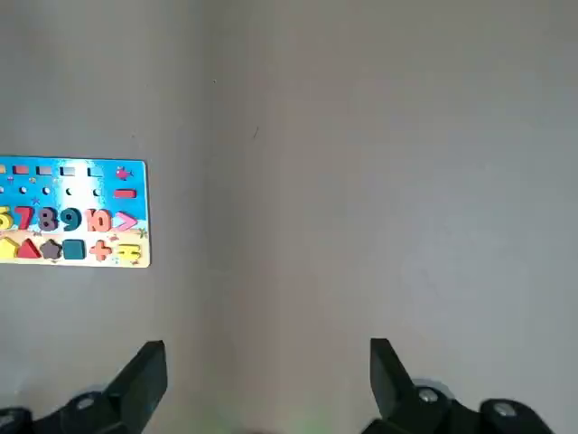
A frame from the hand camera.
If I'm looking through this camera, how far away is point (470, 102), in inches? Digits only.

20.6

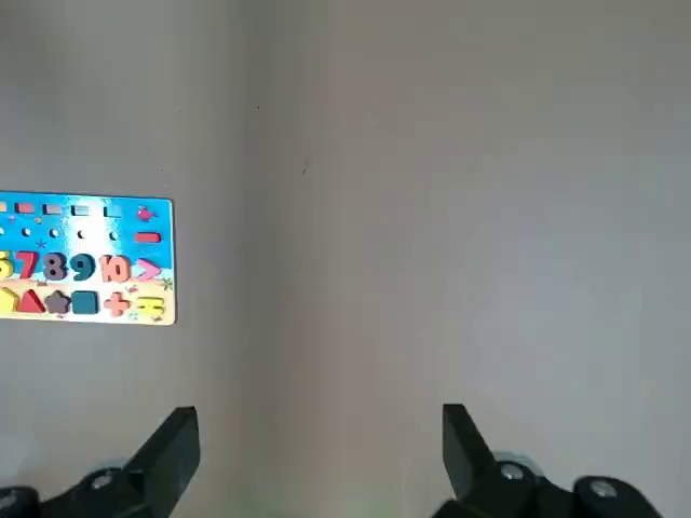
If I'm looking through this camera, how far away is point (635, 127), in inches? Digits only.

21.3

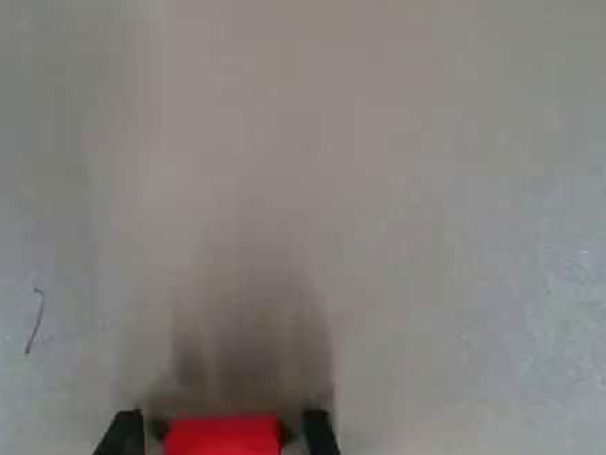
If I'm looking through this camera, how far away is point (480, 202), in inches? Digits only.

5.8

